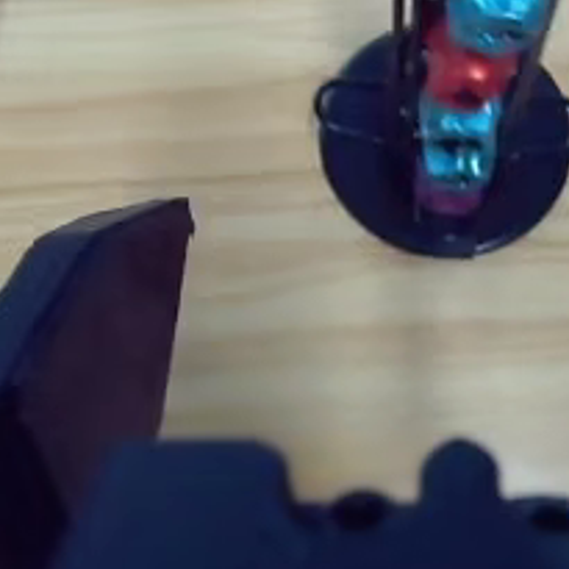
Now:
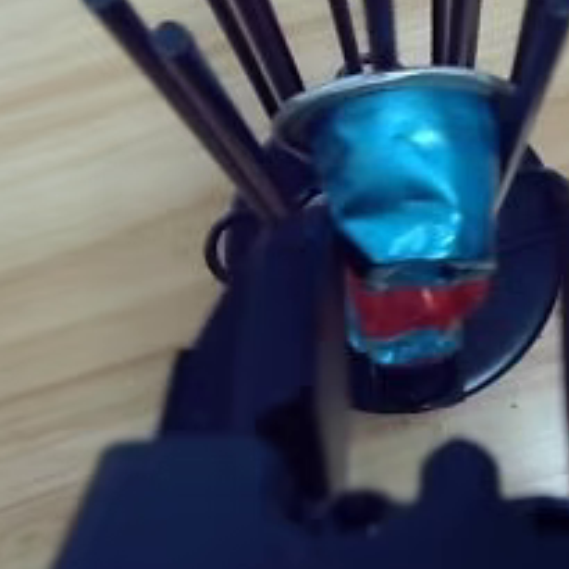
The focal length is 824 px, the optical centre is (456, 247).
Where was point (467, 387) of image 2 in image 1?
[478, 247]
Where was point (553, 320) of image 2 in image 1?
[549, 216]
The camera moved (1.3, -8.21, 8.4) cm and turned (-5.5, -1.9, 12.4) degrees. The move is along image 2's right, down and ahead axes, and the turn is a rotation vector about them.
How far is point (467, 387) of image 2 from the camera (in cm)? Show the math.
In image 1: (478, 247)
Lens distortion: small
Without the rotation = (478, 247) rotated by (5.5, 1.9, -12.4) degrees = (496, 160)
Shift in y = 160 − 387 = -227 px
Pixels from centre = 160 − 247 = -87 px
Depth = (focal length × move down − pixels from centre × move ahead) ÷ shift = (824 × (-8.21) − (-87) × 8.4) ÷ (-227) = (-6765.04 − (-730.8)) ÷ (-227) = -6034.24 ÷ (-227) = 26.6 cm
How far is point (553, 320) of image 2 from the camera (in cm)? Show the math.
In image 1: (549, 216)
Lens distortion: small
Without the rotation = (549, 216) rotated by (5.5, 1.9, -12.4) degrees = (560, 114)
Shift in y = 114 − 320 = -206 px
Pixels from centre = 114 − 247 = -133 px
Depth = (focal length × move down − pixels from centre × move ahead) ÷ shift = (824 × (-8.21) − (-133) × 8.4) ÷ (-206) = (-6765.04 − (-1117.2)) ÷ (-206) = -5647.84 ÷ (-206) = 27.4 cm
